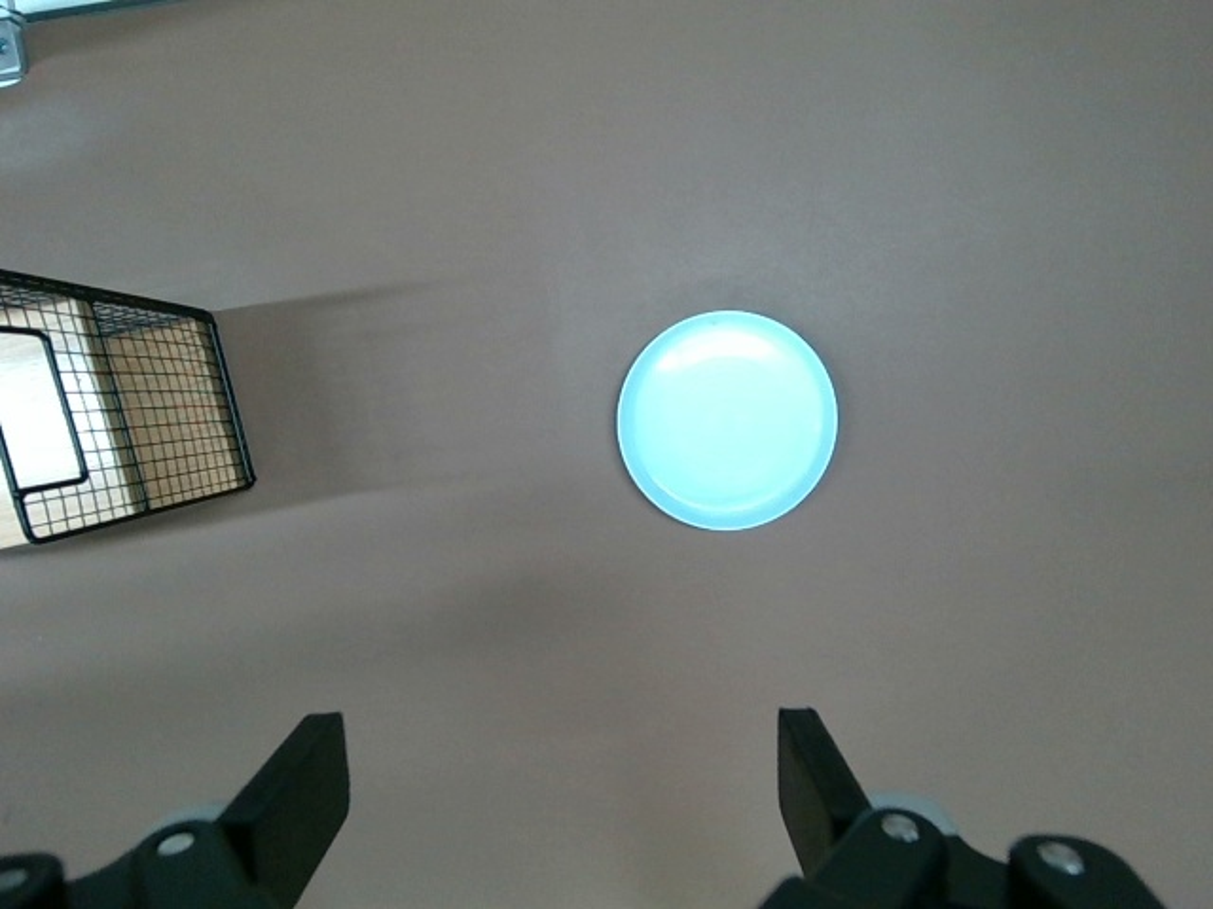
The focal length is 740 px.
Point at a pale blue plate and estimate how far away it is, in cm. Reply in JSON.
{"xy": [726, 402], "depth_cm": 62.9}
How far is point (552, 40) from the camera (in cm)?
60.3
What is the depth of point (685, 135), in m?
0.608
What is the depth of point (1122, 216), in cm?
60.5
